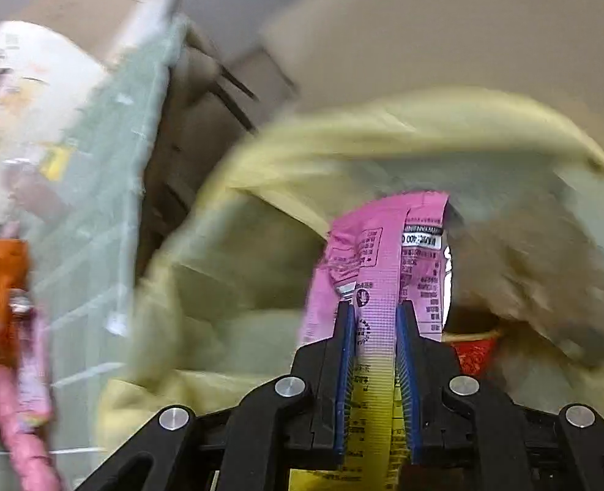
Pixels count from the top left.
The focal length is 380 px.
Could you estimate how far pixel <373, 202> is from the camera (inches)? No need to be exact. Write numbers in words.

Six inches

Out of pixel <442, 403> and pixel <229, 228>, which one is the farther away?

Pixel <229, 228>

what depth is pixel <95, 324> at
[inches] No need to be exact. Write numbers in words.

Nine inches

Which one's nearer, pixel <188, 305> or pixel <156, 148>?

Pixel <188, 305>

Quick sanity check: pixel <227, 204> more than 20 inches out from the camera? (Y/N)

N

